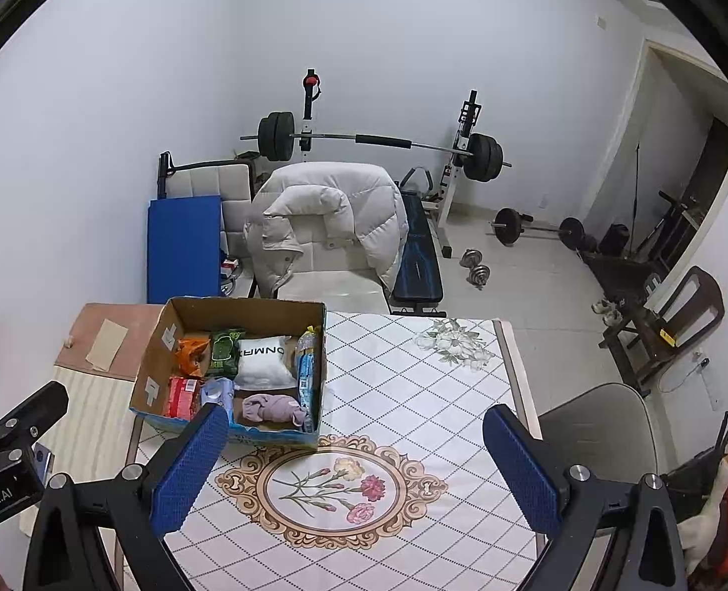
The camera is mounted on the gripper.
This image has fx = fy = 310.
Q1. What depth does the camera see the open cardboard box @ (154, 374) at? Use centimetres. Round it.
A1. The camera is 47 cm from the open cardboard box @ (154, 374).

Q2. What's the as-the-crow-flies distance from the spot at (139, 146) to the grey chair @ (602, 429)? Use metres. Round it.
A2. It comes to 1.63 m.

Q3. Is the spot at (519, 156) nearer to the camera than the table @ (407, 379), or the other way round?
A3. The table @ (407, 379) is closest.

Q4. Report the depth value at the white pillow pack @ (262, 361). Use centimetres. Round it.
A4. Around 52 cm.

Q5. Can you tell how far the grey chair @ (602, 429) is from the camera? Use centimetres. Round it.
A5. 52 cm or so.

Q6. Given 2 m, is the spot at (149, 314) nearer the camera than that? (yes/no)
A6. yes

